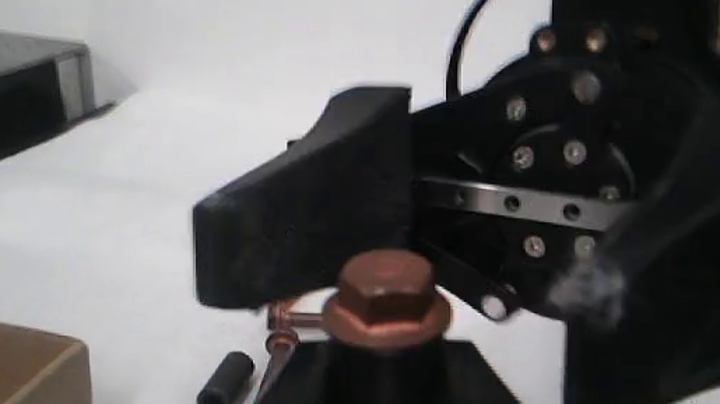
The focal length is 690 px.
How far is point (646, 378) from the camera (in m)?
0.102
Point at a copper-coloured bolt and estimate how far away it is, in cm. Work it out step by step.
Position in the image: (385, 308)
Edge pixels: (329, 300), (445, 300)
Apparent span = 445 - 329 = 116 px
Physical span ≈ 1.9 cm
Distance = focal length * physical span / apparent span = 690 * 1.9 / 116 = 11.3 cm
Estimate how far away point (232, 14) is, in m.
0.808
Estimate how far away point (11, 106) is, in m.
0.714
